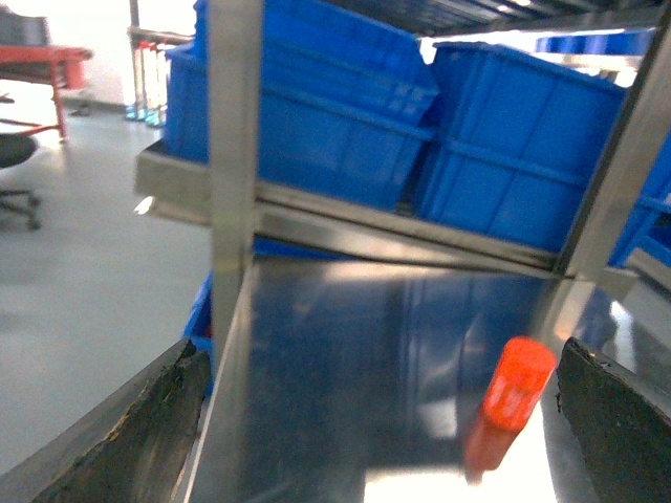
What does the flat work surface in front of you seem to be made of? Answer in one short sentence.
It seems to be made of shiny metal.
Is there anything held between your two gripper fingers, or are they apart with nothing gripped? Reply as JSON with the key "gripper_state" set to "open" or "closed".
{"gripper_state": "open"}
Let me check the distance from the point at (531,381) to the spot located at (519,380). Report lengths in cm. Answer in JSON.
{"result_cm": 1.0}
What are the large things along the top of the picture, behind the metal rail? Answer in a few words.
Blue plastic storage bins
